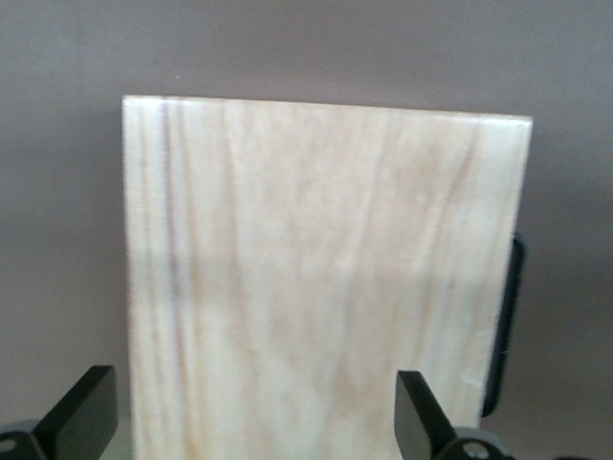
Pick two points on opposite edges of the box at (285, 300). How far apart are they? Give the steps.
Real size ≈ 25.9 cm
Edges: (129, 300), (501, 300)
Size in pixels = 501 − 129 = 372 px
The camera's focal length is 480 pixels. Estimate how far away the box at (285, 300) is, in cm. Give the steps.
Distance from the camera = focal length × real size / size in pixels = 480 × 25.9 / 372 = 33.4 cm
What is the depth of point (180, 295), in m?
0.335
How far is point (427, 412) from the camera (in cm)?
12.2
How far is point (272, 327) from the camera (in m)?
0.337
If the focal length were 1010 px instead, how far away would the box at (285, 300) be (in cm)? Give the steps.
Distance from the camera = focal length × real size / size in pixels = 1010 × 25.9 / 372 = 70.3 cm
